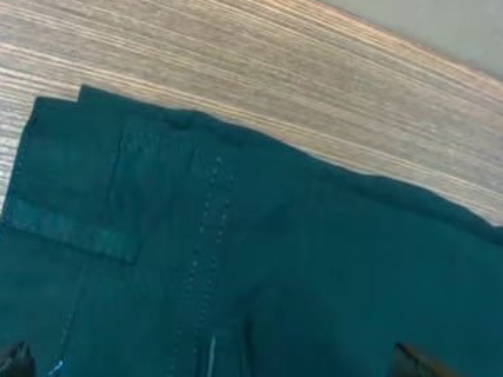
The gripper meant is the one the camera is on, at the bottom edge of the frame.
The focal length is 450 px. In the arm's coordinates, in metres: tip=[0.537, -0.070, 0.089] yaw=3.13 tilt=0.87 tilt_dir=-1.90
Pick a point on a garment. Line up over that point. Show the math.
Garment: pixel (213, 274)
Spot straight below the gripper: (127, 367)
Gap right in the picture ≈ 0.036 m
Gap up in the picture ≈ 0.041 m
Picture right, in the arm's axes = (cos(yaw), sin(yaw)) = (cos(3.13), sin(3.13)) = (-1.000, 0.012)
Picture up, in the arm's axes = (-sin(yaw), cos(yaw)) = (-0.012, -1.000)
Move = gap right × picture right + gap up × picture up = 0.036 × (-1.000, 0.012) + 0.041 × (-0.012, -1.000) = (-0.036, -0.041) m
Target = tip + move = (0.537, -0.070) + (-0.036, -0.041) = (0.501, -0.111) m
Length of the move = √((-0.036)² + (-0.041)²) = 0.055 m
Lined up before the move (within 0.02 m)? 0.055 ≥ 0.02, so no
